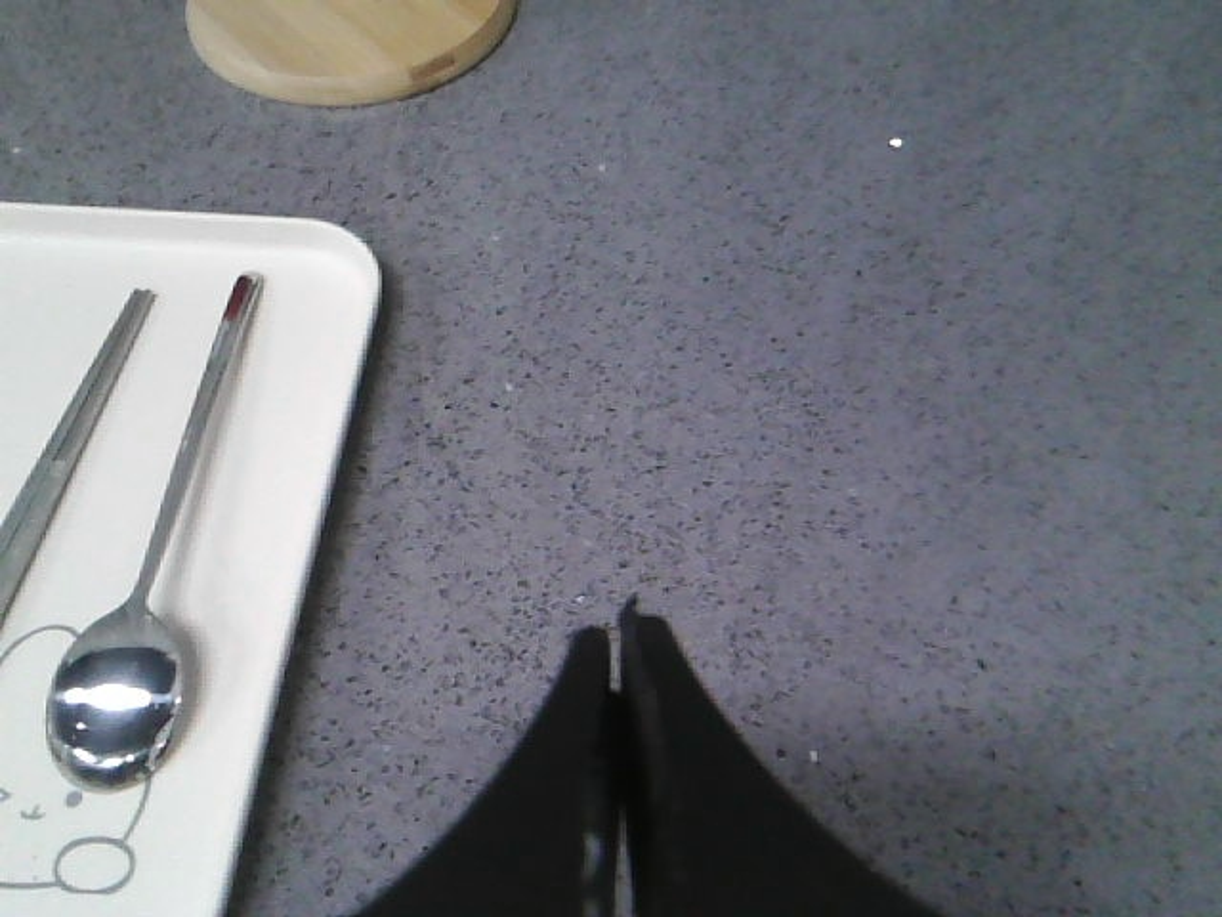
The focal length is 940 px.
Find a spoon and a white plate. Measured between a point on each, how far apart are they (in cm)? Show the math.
Spoon: at (117, 688), depth ≈ 25.9 cm
White plate: at (149, 849), depth ≈ 24.8 cm
Gap in the image plane ≈ 4.1 cm
Depth gap = 25.9 - 24.8 = 1.1 cm
Straight-line distance = √(gap in the image plane² + depth gap²) = √(4.1² + 1.1²) = 4.2 cm
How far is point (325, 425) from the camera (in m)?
0.320
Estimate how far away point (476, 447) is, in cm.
31.9
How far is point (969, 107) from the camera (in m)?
0.421
